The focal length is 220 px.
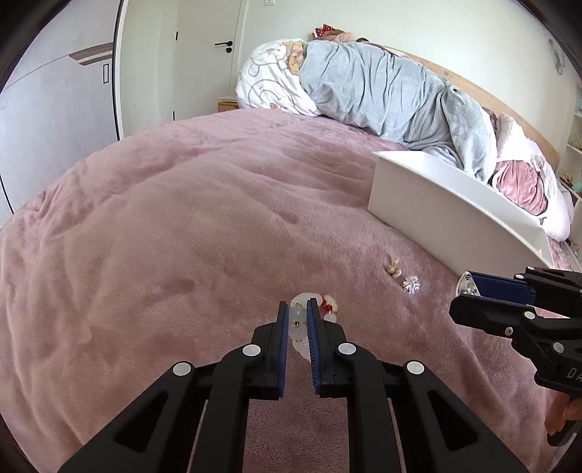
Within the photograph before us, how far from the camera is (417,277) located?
0.230 m

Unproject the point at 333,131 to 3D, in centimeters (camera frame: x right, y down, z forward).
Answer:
(13.1, -39.6, 65.6)

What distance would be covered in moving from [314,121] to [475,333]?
2.620 feet

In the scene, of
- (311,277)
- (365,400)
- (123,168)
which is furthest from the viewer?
(123,168)

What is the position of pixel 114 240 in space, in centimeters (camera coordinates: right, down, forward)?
(-19.2, -1.2, 18.4)

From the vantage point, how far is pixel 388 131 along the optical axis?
2.417 ft

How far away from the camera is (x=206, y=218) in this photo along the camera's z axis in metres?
0.237

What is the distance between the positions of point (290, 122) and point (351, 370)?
2.386ft

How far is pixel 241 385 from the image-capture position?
6.2cm

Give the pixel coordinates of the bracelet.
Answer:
(297, 320)

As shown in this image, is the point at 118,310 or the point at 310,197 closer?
the point at 118,310

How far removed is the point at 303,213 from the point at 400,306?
16.3 centimetres

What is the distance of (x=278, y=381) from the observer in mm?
68

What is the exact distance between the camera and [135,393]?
0.329 feet

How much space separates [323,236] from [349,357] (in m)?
0.191

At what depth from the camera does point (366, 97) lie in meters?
0.666

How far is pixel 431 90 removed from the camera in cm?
57.9

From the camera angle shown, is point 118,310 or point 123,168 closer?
point 118,310
